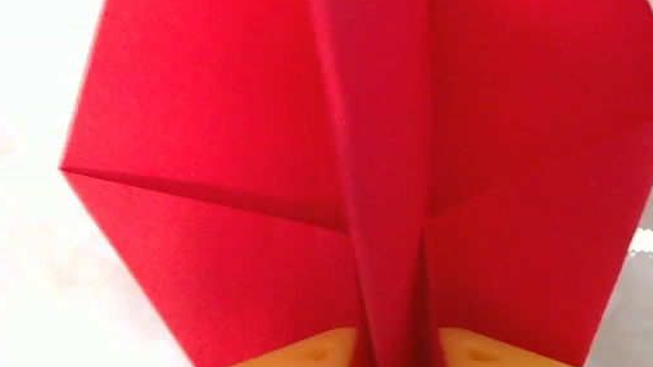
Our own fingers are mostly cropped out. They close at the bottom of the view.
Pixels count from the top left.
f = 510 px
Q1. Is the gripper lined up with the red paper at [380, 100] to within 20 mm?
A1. No.

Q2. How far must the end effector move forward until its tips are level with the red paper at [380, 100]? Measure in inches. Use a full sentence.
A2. Depth-wise, along the approach, the red paper at [380, 100] lies in front of the fingers by 0.7 in.

